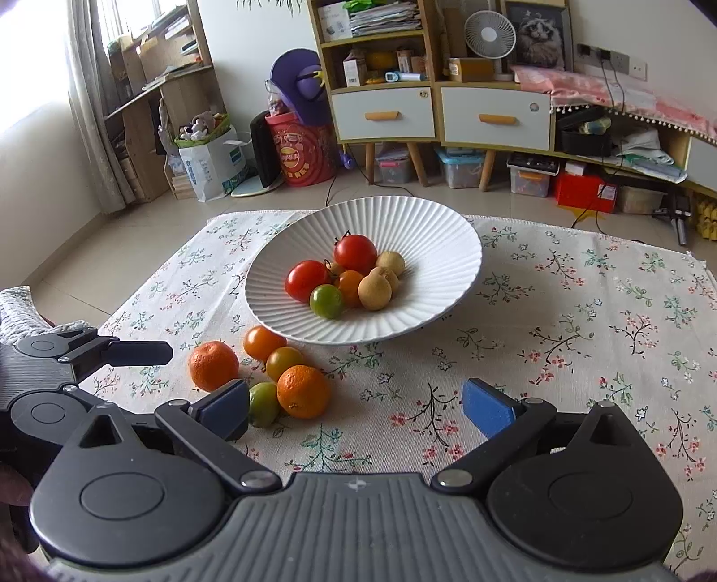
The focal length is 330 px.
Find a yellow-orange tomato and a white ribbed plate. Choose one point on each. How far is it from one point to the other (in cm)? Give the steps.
Yellow-orange tomato: pixel (349, 280), depth ≈ 27.9 cm
White ribbed plate: pixel (442, 249), depth ≈ 29.6 cm
Offset in the image plane ≈ 8.9 cm
Depth offset = 29.6 - 27.9 = 1.7 cm
Straight-line distance = √(offset in the image plane² + depth offset²) = √(8.9² + 1.7²) = 9.1 cm
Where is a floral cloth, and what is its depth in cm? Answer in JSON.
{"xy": [568, 318], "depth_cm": 24.9}
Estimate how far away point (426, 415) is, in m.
0.215
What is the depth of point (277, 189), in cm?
144.2
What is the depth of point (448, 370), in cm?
23.5
